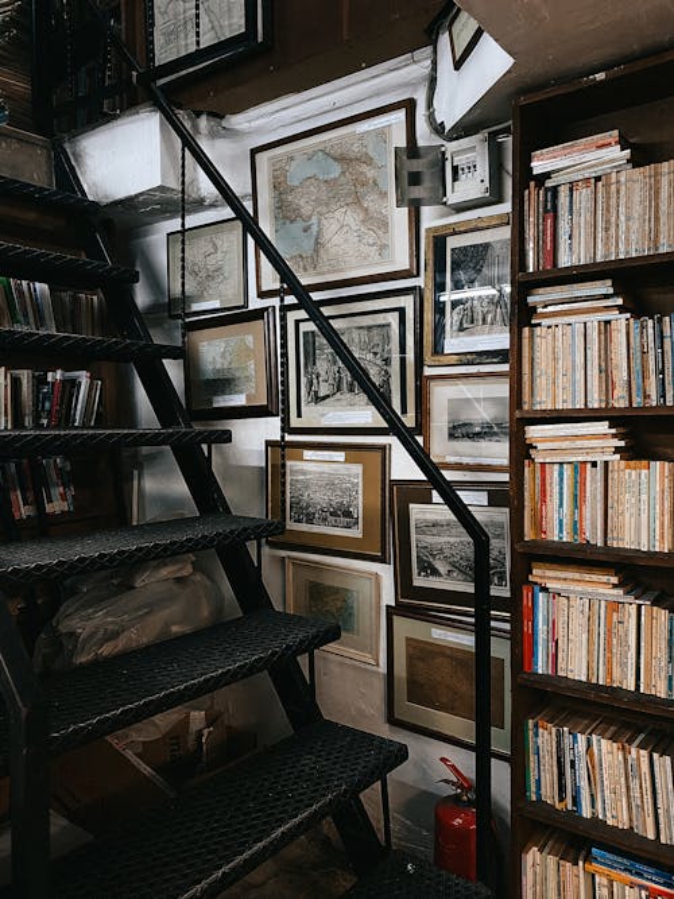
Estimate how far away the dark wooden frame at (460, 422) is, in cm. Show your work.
Opposite edges: (468, 374), (468, 471)
Real size ≈ 28.7 cm
Size in pixels = 471 − 374 = 97 px
Focal length ≈ 680 px
Distance from the camera = focal length × real size / size in pixels = 680 × 28.7 / 97 = 201.2 cm
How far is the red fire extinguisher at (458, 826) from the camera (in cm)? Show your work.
Opposite edges: (455, 764), (455, 875)
Real size ≈ 30.2 cm
Size in pixels = 875 − 764 = 111 px
Distance from the camera = focal length × real size / size in pixels = 680 × 30.2 / 111 = 185.0 cm
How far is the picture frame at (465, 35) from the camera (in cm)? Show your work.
Opposite edges: (457, 7), (457, 70)
Real size ≈ 15.9 cm
Size in pixels = 70 − 7 = 63 px
Distance from the camera = focal length × real size / size in pixels = 680 × 15.9 / 63 = 171.6 cm
